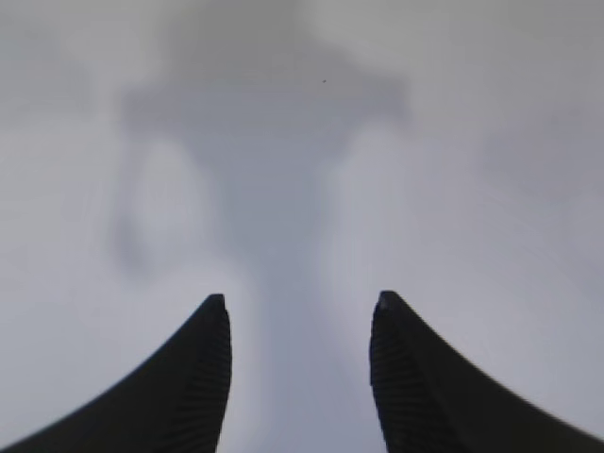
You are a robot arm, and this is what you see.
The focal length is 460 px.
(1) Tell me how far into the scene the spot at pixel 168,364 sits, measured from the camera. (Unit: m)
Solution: 0.084 meters.
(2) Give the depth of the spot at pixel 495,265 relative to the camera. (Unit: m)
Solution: 0.305 meters.
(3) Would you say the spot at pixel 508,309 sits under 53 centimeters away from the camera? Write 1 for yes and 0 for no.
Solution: 1
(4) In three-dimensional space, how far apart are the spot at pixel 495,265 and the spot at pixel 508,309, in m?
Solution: 0.031 meters.
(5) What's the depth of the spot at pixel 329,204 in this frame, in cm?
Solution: 28.5 centimeters.
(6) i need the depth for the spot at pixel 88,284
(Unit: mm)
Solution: 268 millimeters.
